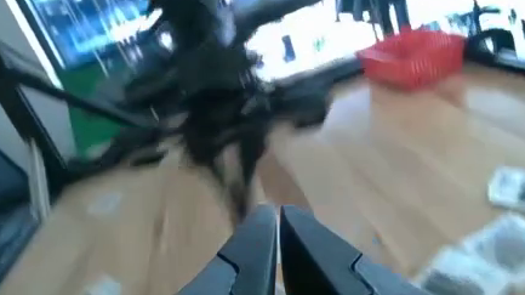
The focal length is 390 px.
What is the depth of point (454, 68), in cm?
58.5
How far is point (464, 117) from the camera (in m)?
0.469
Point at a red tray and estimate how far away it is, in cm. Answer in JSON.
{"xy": [410, 61], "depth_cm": 56.2}
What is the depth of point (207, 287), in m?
0.062
